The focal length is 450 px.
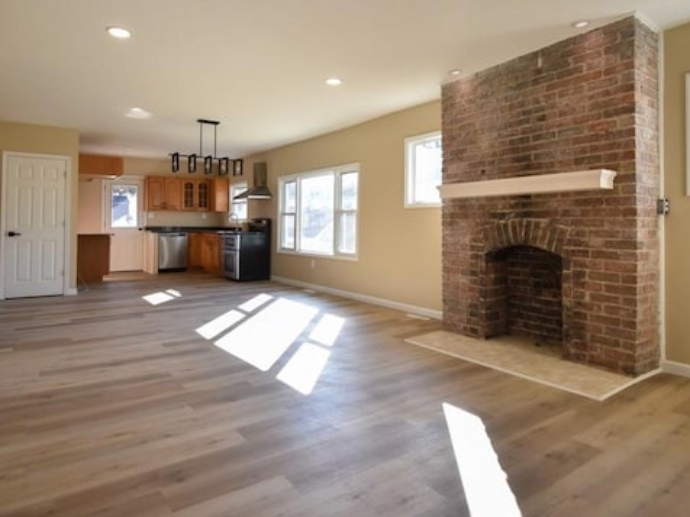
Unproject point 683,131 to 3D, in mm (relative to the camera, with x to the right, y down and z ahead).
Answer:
(2429, -917, 3226)

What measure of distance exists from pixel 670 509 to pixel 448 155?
3475 millimetres

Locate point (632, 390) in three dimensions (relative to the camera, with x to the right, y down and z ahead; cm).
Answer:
(188, 86, 297)

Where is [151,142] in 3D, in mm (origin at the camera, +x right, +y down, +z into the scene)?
(-3325, -1997, 7762)

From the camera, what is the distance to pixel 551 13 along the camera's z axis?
10.1 feet

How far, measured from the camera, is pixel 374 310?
5634mm

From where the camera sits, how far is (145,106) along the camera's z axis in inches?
215

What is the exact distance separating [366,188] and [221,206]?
210 inches

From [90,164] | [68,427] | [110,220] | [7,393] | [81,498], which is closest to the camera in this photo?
[81,498]

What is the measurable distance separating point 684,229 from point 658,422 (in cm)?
151

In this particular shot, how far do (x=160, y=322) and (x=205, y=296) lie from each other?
1.78 m

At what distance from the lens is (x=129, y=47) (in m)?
3.66

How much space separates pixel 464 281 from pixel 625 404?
1.85 m

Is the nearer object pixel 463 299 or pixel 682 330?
pixel 682 330

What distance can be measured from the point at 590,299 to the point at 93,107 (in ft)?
18.9

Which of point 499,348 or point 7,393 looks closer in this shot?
point 7,393

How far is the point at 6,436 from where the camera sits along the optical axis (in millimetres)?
2273

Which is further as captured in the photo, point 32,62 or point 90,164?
point 90,164

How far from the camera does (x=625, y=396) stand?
2875 millimetres

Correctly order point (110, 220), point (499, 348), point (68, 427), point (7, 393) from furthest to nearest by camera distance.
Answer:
point (110, 220), point (499, 348), point (7, 393), point (68, 427)

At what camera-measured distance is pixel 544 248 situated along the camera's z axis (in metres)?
3.74

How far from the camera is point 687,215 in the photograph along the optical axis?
127 inches

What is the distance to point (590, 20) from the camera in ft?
10.5
